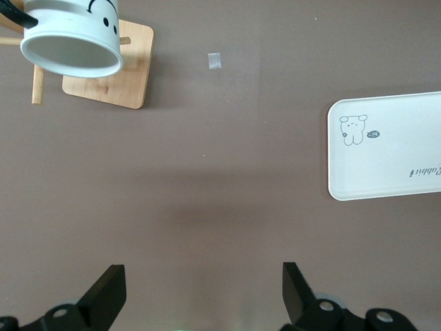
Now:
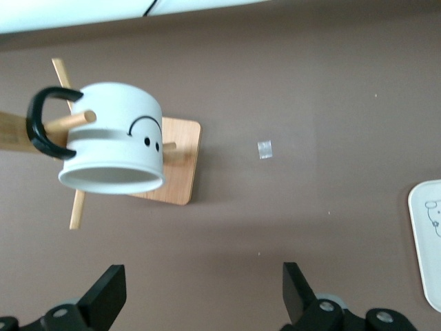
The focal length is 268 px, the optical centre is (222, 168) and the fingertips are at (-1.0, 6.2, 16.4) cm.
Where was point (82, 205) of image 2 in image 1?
[42, 84]
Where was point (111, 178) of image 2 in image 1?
[70, 60]
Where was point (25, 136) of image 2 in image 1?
out of view
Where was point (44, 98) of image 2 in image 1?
out of view
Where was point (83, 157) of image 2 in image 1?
[44, 26]
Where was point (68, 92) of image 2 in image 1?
out of view
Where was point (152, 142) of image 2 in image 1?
[110, 24]
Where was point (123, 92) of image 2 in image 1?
out of view
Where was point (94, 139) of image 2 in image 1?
[56, 10]
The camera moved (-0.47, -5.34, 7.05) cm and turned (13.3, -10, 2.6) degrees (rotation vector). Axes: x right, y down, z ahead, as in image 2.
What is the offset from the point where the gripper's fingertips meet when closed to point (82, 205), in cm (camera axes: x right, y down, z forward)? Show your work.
Match in image 1: (42, 84)
Lens distortion: small
Without the rotation = (42, 84) rotated by (-13.3, 10, -2.6) degrees = (107, 159)
Shift in y = 159 - 205 = -46 px
Pixels from centre = 159 - 168 = -9 px
Depth = (focal length * move down - pixels from centre * move ahead) / shift = (268 * (-5.34) - (-9) * 7.05) / (-46) = (-1431.12 - (-63.45)) / (-46) = -1367.67 / (-46) = 29.7 cm
Right of the camera ≈ -15.7 cm
Down from the camera ≈ 4.1 cm
From the fingertips = (right, down, depth) - fingertips = (-15.7, 4.1, 29.7) - (-1.0, 6.2, 16.4) = (-14.7, -2.1, 13.3) cm
Between the fingers? no
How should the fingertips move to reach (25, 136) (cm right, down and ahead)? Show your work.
Match in image 1: out of view, so can't triangulate
Estimated depth ≈ 21.4 cm
Right of the camera ≈ -15.9 cm
Down from the camera ≈ -2.6 cm
From the fingertips = (right, down, depth) - fingertips = (-15.9, -2.6, 21.4) - (-1.0, 6.2, 16.4) = (-14.9, -8.8, 5.0) cm
Between the fingers? no
